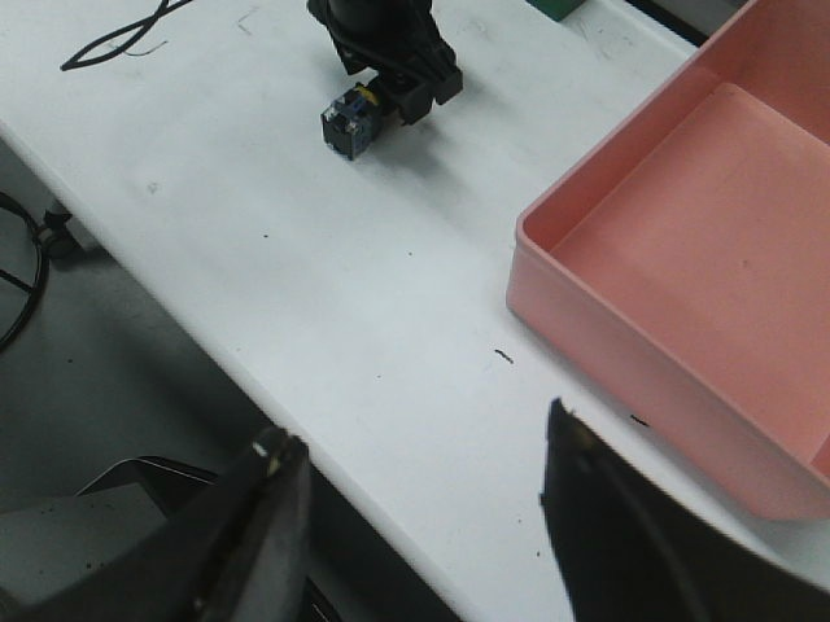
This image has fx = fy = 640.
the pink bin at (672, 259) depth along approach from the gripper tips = 13.9 inches
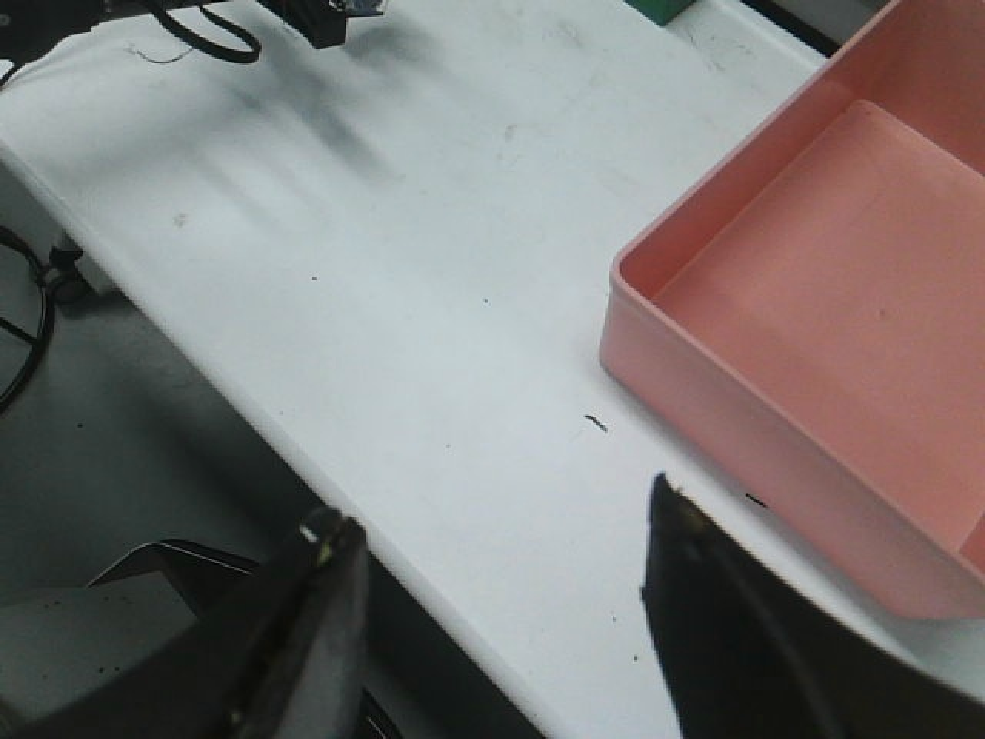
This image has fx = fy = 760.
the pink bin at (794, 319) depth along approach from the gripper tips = 13.8 inches
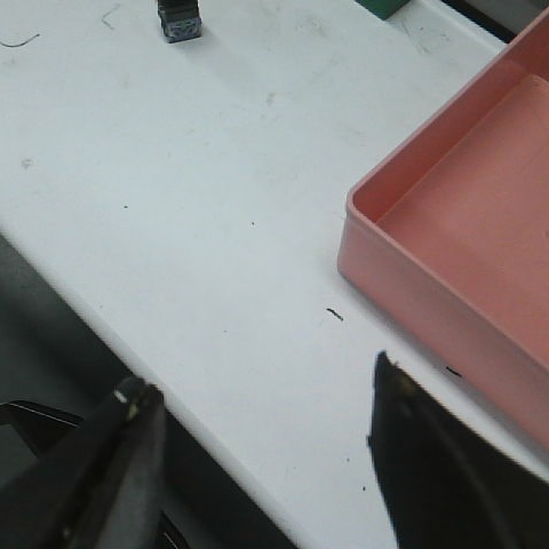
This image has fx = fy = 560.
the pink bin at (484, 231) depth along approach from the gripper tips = 13.9 inches
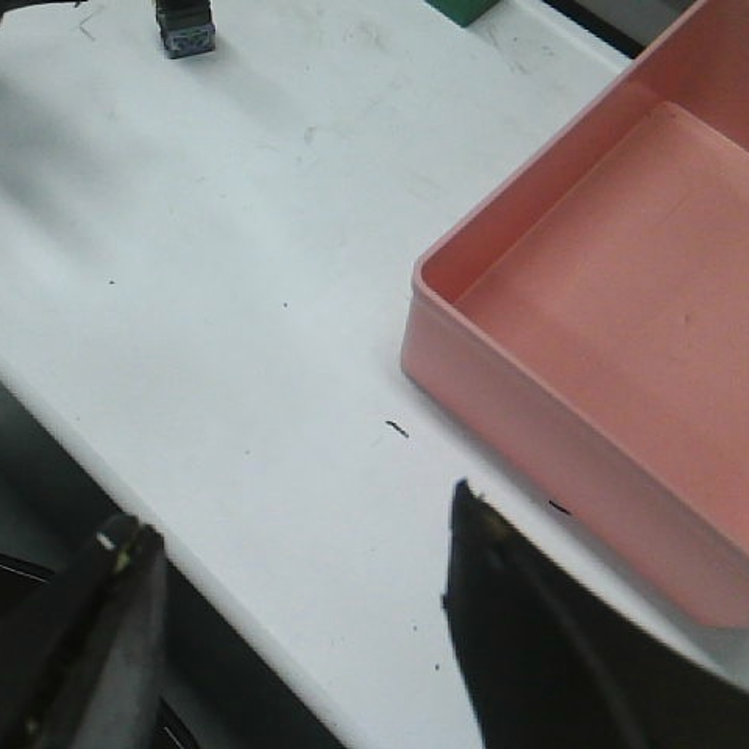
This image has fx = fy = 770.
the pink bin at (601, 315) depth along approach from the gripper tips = 14.0 inches
